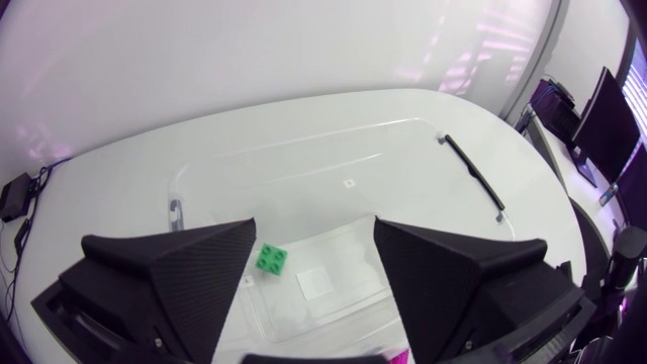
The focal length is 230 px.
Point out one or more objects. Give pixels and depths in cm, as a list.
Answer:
- container (302, 152): 21.0 cm
- green brick (270, 259): 27.2 cm

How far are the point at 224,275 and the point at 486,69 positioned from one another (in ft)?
3.805

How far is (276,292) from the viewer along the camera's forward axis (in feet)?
0.877

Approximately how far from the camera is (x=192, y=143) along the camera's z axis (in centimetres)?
42.3

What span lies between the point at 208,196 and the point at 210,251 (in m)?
0.137

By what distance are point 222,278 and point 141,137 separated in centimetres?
51.3

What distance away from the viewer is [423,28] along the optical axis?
51.5 cm

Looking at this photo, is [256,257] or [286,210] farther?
[286,210]

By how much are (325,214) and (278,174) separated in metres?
0.157

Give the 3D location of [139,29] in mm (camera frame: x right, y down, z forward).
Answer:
(-328, -253, 278)

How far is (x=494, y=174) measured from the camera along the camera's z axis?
1.487ft

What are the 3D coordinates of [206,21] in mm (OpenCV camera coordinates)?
(-203, -270, 337)

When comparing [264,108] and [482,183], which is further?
[264,108]

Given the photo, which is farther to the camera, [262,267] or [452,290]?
[262,267]

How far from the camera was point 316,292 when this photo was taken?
0.272 m

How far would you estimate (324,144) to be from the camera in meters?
0.214

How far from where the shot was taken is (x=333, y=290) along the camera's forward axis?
0.905 ft

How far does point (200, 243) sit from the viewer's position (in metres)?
0.067
